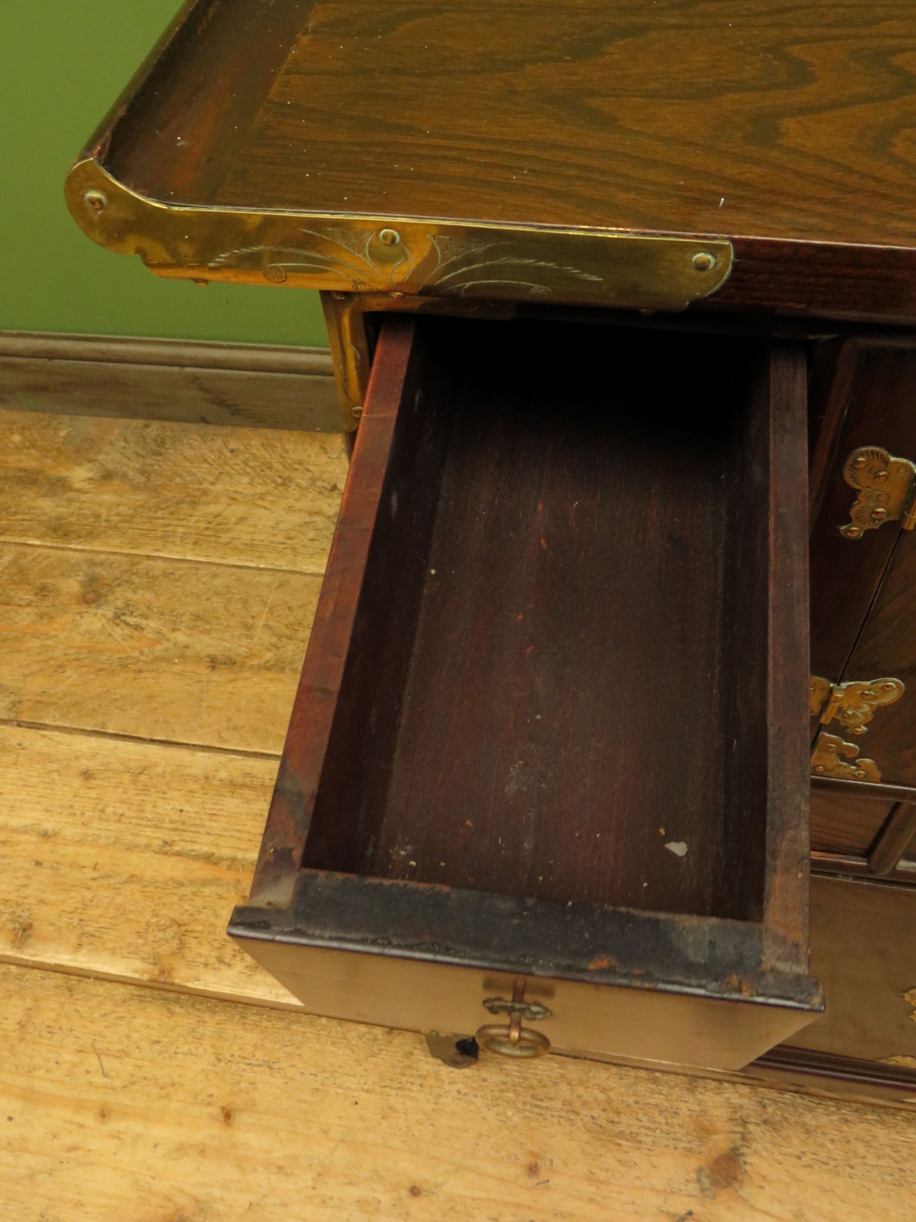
In camera coordinates, the butterfly-shaped brass hinge seen at 851,721 has a depth of 67.1 centimetres.
The distance from the camera to the engraved floral brass plate seen at 399,250 is 54.1 centimetres.
A string stretched from the engraved floral brass plate seen at 399,250 to pixel 622,881 would measure 22.9 centimetres.
From where the picture was taken, the drawer front seen at 562,1004 is about 48.2 centimetres away.
The offset in depth of pixel 185,942 relative to pixel 622,881 is 27.0 centimetres.
Checking pixel 509,922 against pixel 242,1013, the one with less depth is pixel 509,922.
From the lens, the brass drawer pull seen at 513,1040 is about 50.4 centimetres away.
